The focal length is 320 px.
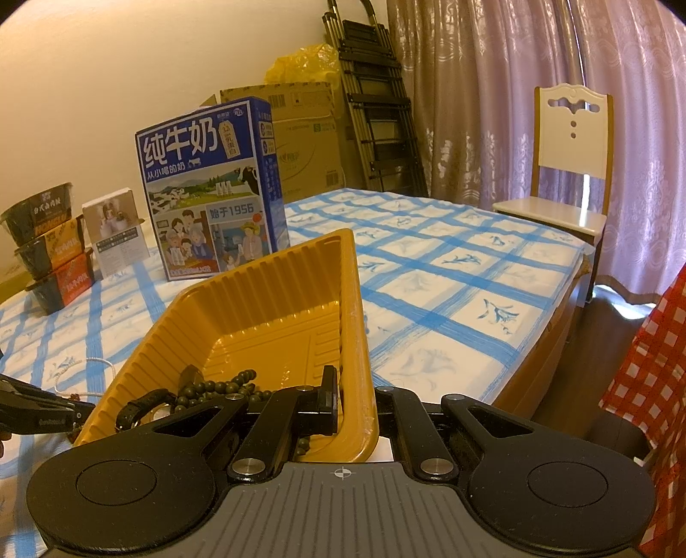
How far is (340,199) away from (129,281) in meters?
0.649

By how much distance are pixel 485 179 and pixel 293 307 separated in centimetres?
149.8

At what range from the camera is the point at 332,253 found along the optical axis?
31.2 centimetres

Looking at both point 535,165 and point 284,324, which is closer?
point 284,324

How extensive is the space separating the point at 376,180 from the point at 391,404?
167.0 cm

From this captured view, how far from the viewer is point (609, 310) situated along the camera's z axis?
43.78 inches

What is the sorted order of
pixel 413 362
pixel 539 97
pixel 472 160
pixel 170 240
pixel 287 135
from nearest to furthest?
pixel 413 362, pixel 170 240, pixel 287 135, pixel 539 97, pixel 472 160

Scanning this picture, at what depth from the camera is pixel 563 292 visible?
35.3 cm

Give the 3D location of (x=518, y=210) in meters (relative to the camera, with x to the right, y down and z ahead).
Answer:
(0.612, -0.301, 0.967)

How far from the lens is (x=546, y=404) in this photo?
79.0 centimetres

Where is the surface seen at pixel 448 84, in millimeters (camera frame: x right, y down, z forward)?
(572, -1135, 1377)

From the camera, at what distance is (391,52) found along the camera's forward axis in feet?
4.982

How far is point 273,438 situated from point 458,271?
0.426 metres

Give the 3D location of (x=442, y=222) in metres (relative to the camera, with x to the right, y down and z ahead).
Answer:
(0.219, -0.162, 0.662)

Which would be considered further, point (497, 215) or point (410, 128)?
point (410, 128)

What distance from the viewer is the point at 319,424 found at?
83mm

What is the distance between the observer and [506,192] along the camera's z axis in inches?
55.04

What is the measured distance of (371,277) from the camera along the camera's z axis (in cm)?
45.2

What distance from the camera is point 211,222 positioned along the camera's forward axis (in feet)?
1.577

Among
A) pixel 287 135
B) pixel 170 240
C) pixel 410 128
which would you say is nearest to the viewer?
pixel 170 240

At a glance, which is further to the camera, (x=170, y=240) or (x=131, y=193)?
(x=131, y=193)

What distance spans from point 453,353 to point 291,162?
33.77 inches

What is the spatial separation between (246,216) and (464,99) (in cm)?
150.2
